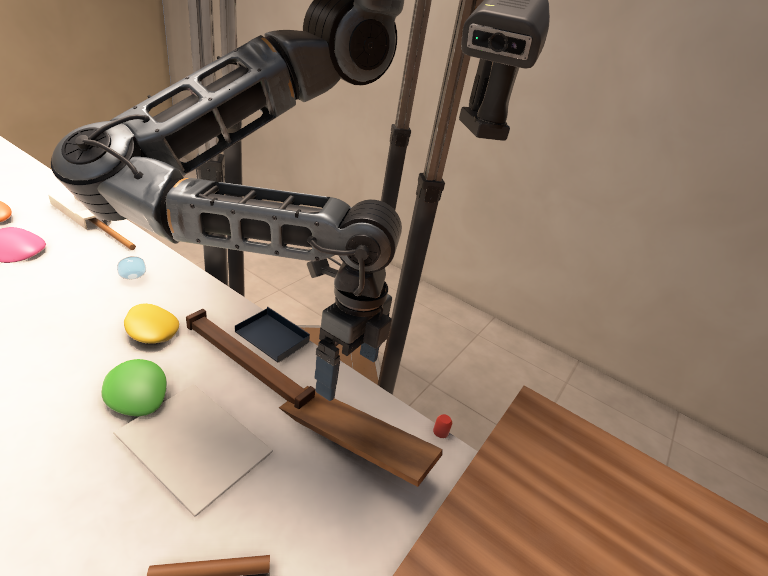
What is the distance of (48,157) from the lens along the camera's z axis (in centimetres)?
283.4

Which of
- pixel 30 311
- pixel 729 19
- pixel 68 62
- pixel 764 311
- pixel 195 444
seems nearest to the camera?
pixel 195 444

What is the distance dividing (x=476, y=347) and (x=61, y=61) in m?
2.845

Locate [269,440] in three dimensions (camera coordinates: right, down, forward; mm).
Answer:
(-183, 244, 737)

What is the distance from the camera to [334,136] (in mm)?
2564

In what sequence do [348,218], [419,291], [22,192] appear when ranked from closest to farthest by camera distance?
[348,218], [22,192], [419,291]

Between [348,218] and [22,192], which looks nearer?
[348,218]

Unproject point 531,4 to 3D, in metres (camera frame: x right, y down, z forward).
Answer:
(0.182, -0.350, 0.569)

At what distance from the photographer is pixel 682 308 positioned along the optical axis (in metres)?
1.855

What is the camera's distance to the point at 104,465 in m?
0.661

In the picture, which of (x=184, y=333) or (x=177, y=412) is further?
(x=184, y=333)

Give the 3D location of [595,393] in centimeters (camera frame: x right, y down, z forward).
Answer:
(93.6, 46.7, 204.2)

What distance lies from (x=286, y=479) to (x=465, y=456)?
293 millimetres

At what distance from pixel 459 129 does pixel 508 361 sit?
1091mm

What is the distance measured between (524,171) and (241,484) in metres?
1.767

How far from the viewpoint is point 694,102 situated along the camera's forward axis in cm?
158.2

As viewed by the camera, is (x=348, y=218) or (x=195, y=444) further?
(x=195, y=444)

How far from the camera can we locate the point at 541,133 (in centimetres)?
191.5

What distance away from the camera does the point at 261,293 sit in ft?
7.433

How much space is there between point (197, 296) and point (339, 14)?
2.098 ft

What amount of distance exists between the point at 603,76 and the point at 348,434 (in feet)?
5.442

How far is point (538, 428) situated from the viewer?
2.726ft

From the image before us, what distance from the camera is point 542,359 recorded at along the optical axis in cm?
218.0
